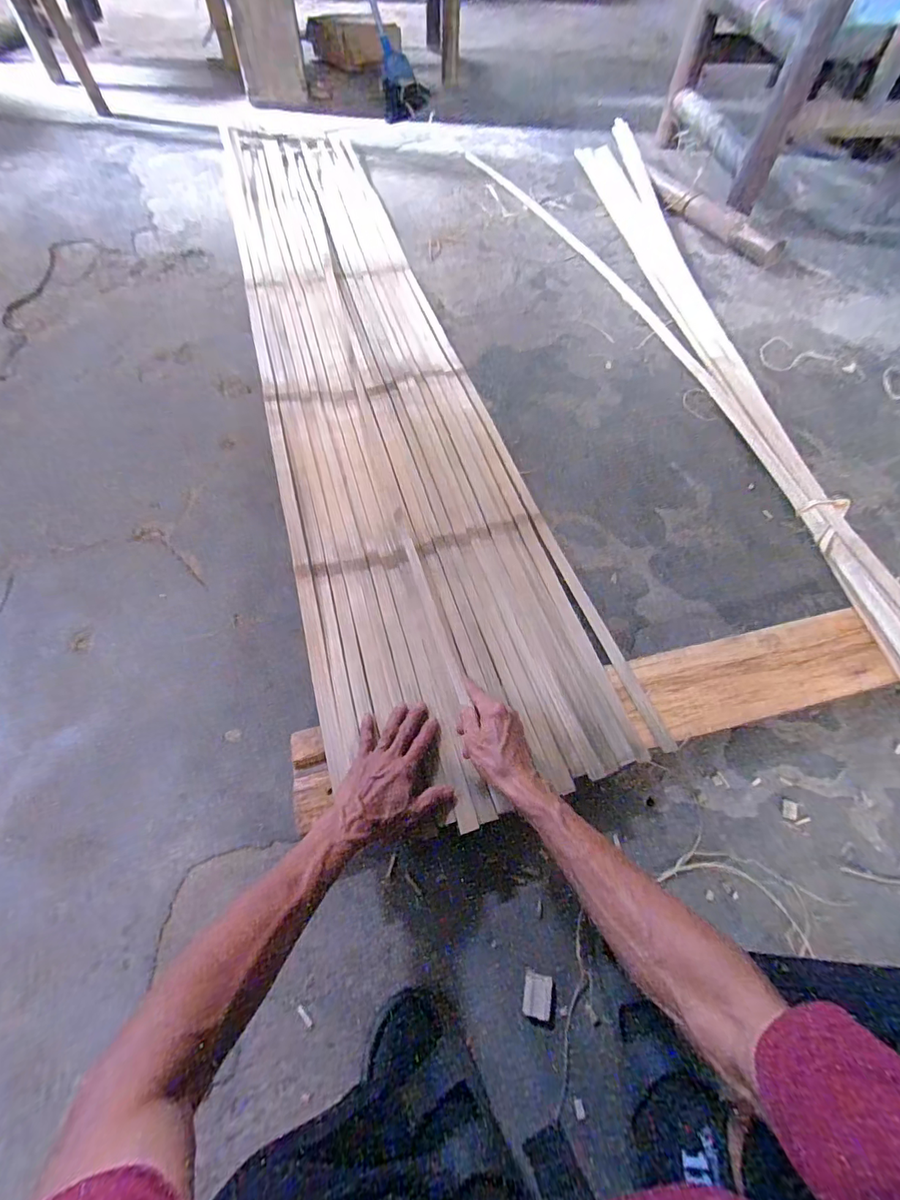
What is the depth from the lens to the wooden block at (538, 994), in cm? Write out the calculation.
Edges: (542, 974), (537, 1023)
Physical size parallel to the image plane ≈ 5.3 cm
Apparent size = √((542 - 537)² + (1023 - 974)²) = 49 px
Focal length ≈ 450 px
Distance = focal length × physical size / apparent size = 450 × 5.3 / 49 = 48.7 cm
